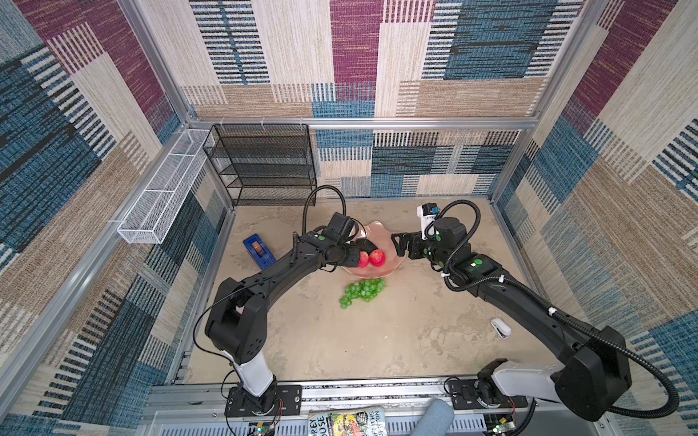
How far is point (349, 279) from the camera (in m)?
0.963
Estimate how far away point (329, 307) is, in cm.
92.1
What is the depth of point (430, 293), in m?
0.953
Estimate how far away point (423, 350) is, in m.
0.836
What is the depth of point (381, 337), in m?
0.859
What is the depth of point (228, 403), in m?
0.743
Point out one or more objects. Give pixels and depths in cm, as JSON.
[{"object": "green grape bunch", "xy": [365, 289], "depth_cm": 90.0}, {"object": "grey padded cylinder", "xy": [437, 418], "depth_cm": 69.6}]
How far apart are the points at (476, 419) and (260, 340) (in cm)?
61.6
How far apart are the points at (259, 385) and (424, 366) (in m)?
0.463
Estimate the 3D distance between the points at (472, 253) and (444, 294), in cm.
36.9
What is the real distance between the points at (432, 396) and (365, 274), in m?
0.408
